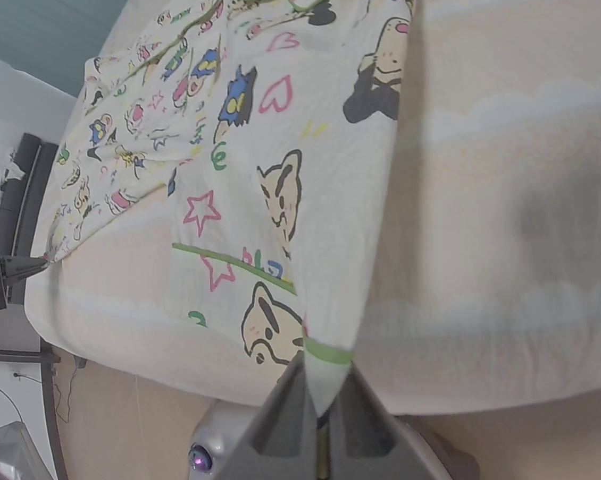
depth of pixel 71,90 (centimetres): 165.2
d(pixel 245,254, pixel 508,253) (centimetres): 11.0
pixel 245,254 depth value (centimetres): 13.1
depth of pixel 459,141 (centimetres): 9.5
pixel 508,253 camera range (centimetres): 8.3
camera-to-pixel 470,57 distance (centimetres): 9.6
